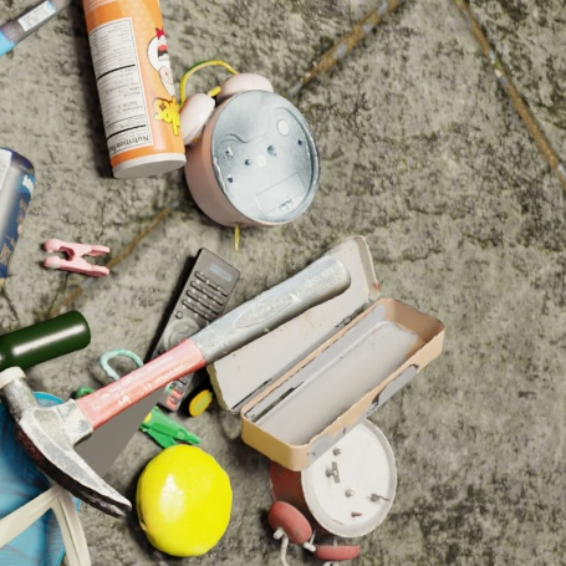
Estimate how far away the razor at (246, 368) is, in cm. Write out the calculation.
Edges: (211, 384), (296, 338)
True span across the view ≈ 8.5 cm
Span in pixels = sqrt((296 - 211)^2 + (384 - 338)^2) = 97 px
Focal length ≈ 1140 px
Distance = focal length * true span / span in pixels = 1140 * 8.5 / 97 = 99.9 cm
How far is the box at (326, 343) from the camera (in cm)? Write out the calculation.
Edges: (246, 445), (398, 300)
True span across the view ≈ 18.4 cm
Span in pixels = sqrt((398 - 246)^2 + (445 - 300)^2) = 210 px
Distance = focal length * true span / span in pixels = 1140 * 18.4 / 210 = 99.9 cm
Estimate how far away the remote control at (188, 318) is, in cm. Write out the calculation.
Edges: (222, 258), (158, 402)
True span across the view ≈ 13.5 cm
Span in pixels = sqrt((222 - 158)^2 + (402 - 258)^2) = 158 px
Distance = focal length * true span / span in pixels = 1140 * 13.5 / 158 = 97.4 cm
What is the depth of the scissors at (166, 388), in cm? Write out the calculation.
Edges: (85, 387), (197, 443)
True span across the view ≈ 10.5 cm
Span in pixels = sqrt((197 - 85)^2 + (443 - 387)^2) = 125 px
Distance = focal length * true span / span in pixels = 1140 * 10.5 / 125 = 95.8 cm
